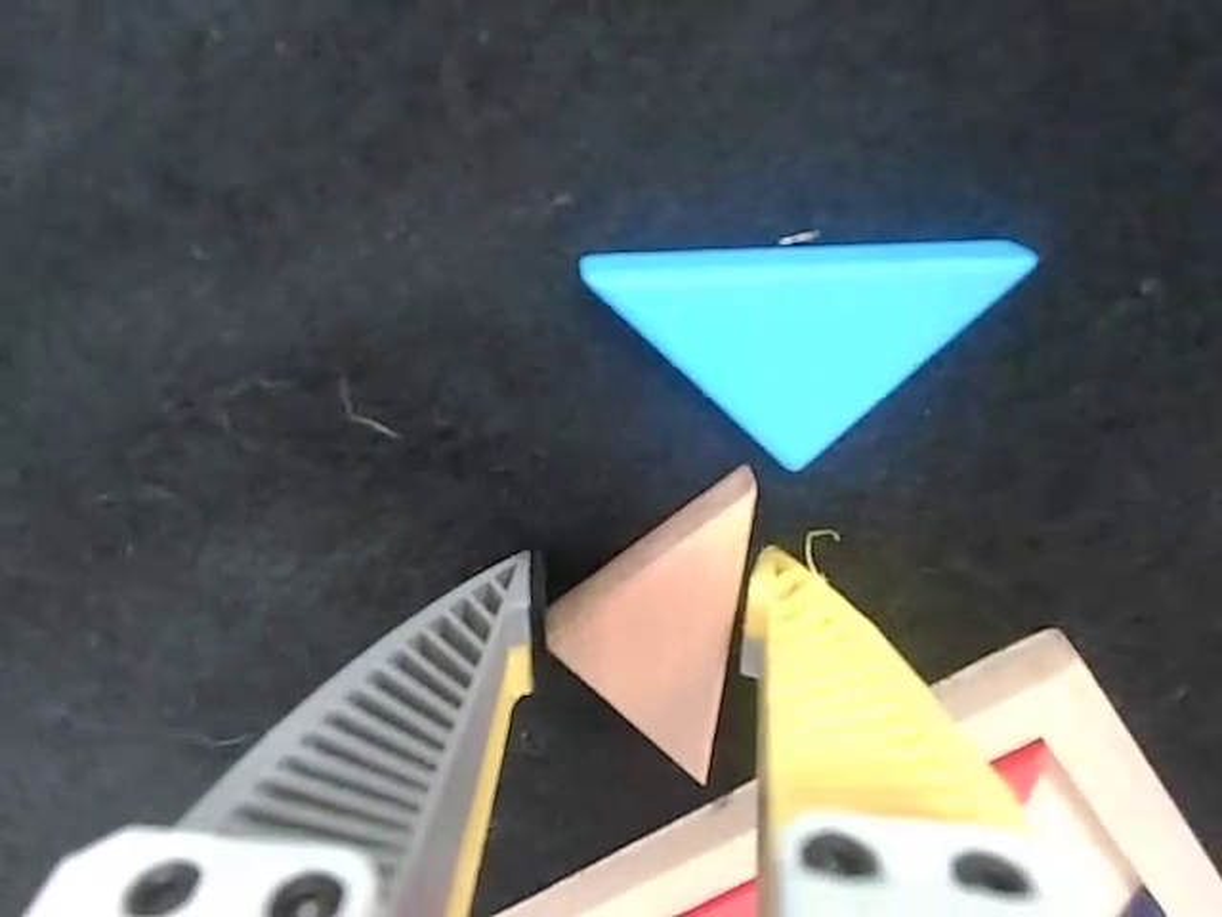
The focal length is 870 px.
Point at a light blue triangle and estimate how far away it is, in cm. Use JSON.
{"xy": [802, 325], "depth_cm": 10.9}
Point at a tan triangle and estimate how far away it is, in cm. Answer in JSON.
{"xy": [657, 650], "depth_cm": 13.0}
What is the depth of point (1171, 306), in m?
0.110
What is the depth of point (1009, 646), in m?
0.136
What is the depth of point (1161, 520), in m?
0.123
